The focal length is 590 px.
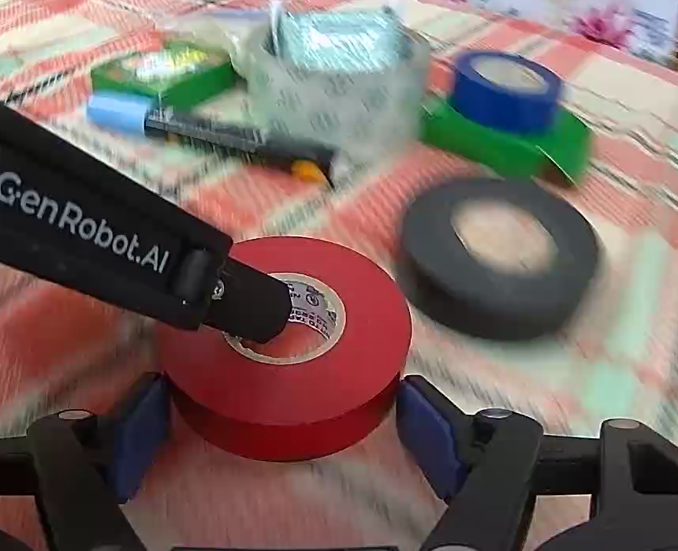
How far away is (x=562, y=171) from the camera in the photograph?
24.7 centimetres

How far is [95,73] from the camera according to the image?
28.8 centimetres

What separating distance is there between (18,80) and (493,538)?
36.9 cm

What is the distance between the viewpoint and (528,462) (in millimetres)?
82

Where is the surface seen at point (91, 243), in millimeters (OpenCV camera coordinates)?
(-32, -4, 71)

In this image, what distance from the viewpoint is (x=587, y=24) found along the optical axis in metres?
0.44

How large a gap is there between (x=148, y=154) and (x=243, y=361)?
0.513 feet

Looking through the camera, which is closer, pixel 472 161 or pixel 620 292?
pixel 620 292

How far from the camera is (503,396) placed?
0.17m

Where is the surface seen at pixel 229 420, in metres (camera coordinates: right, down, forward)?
(-0.024, 0.033, 0.127)

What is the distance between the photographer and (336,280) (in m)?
0.15

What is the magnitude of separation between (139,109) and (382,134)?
0.377ft

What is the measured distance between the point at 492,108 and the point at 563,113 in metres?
0.05

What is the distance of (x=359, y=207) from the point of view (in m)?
0.23

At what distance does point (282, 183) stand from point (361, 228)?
0.04 metres

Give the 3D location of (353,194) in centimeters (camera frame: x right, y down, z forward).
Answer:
(0.6, -3.3, 23.9)

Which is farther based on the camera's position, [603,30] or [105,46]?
[603,30]

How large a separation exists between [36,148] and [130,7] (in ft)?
1.48

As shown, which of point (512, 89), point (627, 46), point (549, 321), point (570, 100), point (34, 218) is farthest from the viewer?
point (627, 46)

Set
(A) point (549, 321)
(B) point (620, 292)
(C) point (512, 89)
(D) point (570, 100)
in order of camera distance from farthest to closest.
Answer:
(D) point (570, 100) → (C) point (512, 89) → (B) point (620, 292) → (A) point (549, 321)

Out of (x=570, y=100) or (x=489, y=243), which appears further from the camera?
(x=570, y=100)

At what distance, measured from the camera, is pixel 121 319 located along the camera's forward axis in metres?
0.18

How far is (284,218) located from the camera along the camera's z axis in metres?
0.22
